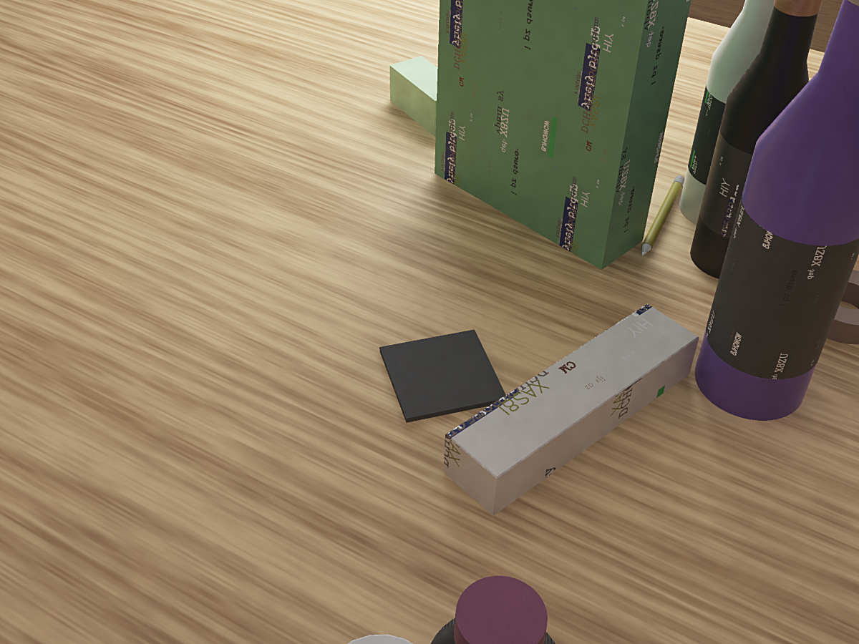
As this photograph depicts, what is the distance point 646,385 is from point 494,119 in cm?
26.1

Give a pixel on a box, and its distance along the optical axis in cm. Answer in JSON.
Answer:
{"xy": [567, 408], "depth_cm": 65.5}

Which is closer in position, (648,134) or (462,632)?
(462,632)

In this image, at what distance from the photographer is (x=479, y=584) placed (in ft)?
1.134

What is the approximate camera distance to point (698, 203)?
85.3 centimetres

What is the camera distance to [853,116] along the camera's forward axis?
1.848 ft

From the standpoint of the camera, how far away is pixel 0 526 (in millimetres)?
625

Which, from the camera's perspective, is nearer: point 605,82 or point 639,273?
point 605,82

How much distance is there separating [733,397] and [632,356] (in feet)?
0.244

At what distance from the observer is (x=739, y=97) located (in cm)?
72.8

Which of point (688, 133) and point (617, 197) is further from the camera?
point (688, 133)

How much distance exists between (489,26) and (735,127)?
0.196 meters

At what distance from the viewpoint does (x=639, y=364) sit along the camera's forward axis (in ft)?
2.251

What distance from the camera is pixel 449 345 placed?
744 millimetres

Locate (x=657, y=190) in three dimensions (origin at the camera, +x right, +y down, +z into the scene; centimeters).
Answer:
(19.8, -11.4, 90.1)

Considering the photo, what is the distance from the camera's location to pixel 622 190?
77.5cm

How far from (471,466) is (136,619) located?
0.693 feet

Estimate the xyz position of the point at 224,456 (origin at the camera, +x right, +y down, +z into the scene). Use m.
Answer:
(-0.132, 0.087, 0.668)
